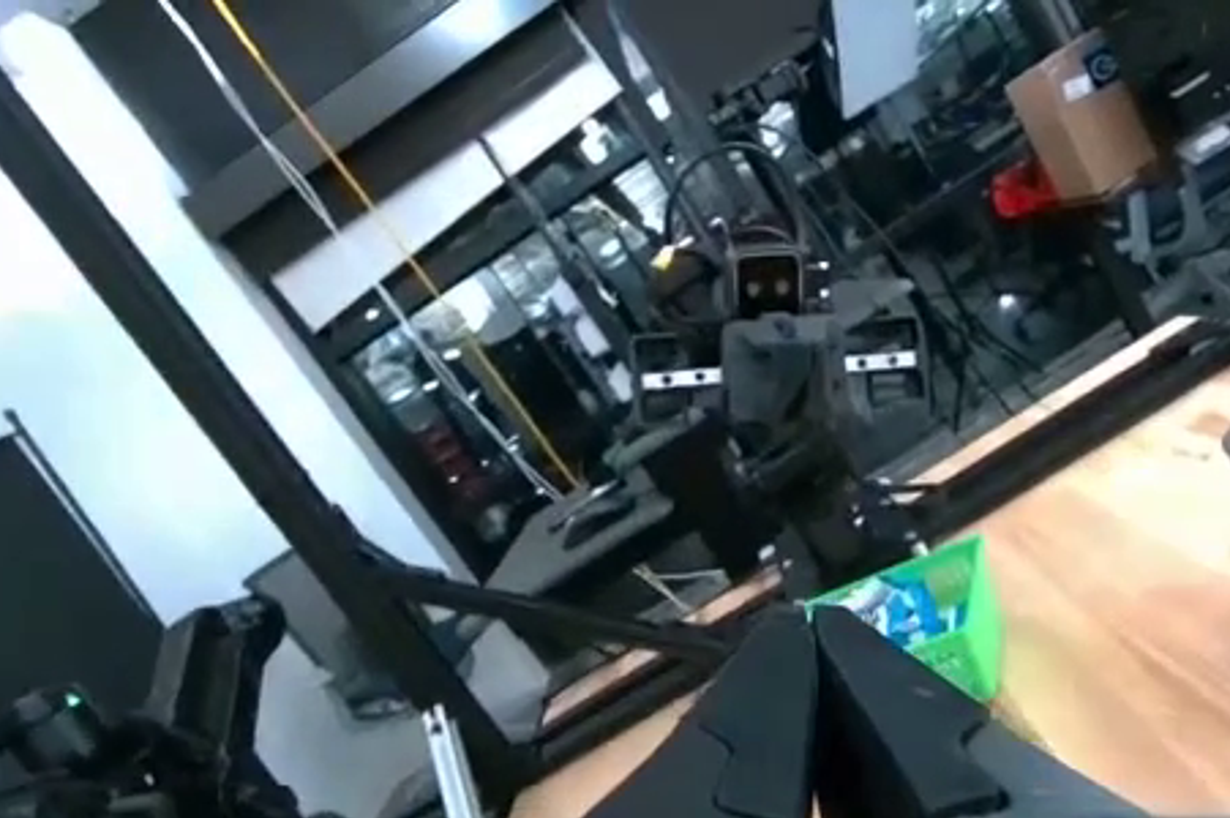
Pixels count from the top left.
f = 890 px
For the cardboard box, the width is 0.9 ft.
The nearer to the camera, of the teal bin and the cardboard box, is the teal bin.
